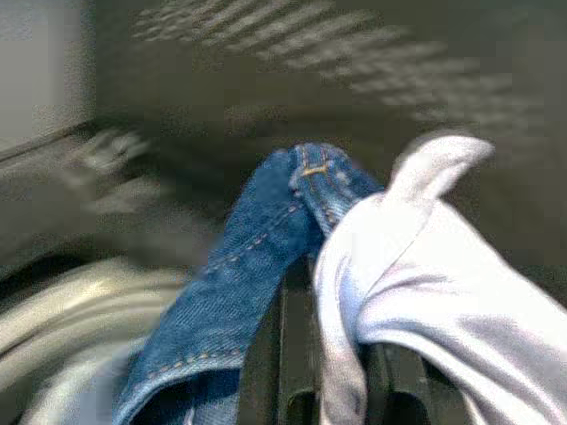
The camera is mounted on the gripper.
Work out how far the spot at pixel 491,408 is from the camera's viewpoint. A rough figure will do.
Answer: About 0.07 m
The spot at pixel 155,65 or the spot at pixel 433,312: which one is nearer the camera?
Answer: The spot at pixel 433,312
Need to know the nearer one: the spot at pixel 4,218 or the spot at pixel 439,251.
Answer: The spot at pixel 439,251
For the log: distance between the spot at pixel 155,65 and the spot at pixel 439,251? A rough figure will do.
Answer: About 0.29 m
If I'm looking through this camera, how far away is the spot at pixel 352,259? A rough figure will do.
Answer: About 0.09 m
how far the spot at pixel 433,312 from the spot at pixel 352,259
A rough figure will do.
Answer: About 0.02 m
Report the depth value at the spot at pixel 389,391. A rough figure will do.
Answer: About 0.07 m
